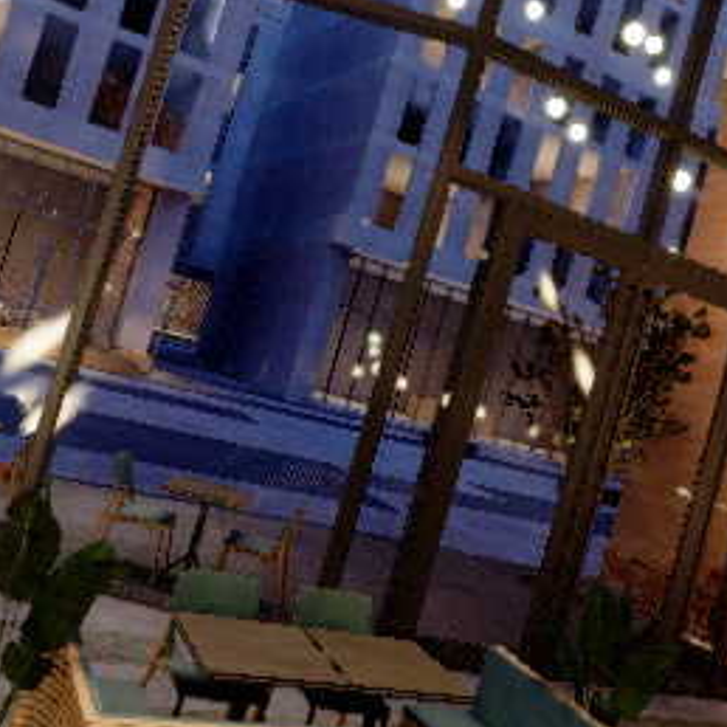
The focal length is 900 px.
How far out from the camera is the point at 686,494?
11607 millimetres

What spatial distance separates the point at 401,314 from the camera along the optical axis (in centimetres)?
648

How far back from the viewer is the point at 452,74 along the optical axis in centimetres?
3276

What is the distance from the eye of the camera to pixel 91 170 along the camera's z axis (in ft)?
105

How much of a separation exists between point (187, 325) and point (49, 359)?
38.3m

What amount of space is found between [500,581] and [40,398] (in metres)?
10.4

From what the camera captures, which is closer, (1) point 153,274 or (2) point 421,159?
(1) point 153,274

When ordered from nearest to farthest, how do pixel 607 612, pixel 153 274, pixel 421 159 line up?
pixel 607 612 → pixel 153 274 → pixel 421 159

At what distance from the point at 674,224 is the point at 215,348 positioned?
21.3 meters

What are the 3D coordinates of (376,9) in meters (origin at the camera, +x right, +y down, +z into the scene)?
(0.10, -2.62, 6.46)

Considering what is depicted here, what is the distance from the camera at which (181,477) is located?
740 centimetres

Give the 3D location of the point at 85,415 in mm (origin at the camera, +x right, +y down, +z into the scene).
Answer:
(-5060, 888, 16859)

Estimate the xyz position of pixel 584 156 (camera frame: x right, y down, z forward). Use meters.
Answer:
(9.30, -8.76, 36.83)

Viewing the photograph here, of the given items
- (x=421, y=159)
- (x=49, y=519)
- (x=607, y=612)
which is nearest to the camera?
(x=49, y=519)

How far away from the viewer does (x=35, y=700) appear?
146 inches

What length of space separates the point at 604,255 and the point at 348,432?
20870 millimetres

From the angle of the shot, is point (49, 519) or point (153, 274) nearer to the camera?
point (49, 519)

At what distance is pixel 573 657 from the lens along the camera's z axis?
474 cm

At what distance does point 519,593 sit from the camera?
1033 centimetres

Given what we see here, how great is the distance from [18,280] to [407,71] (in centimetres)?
1692

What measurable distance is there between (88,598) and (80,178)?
34.8 metres

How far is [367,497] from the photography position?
16601 mm
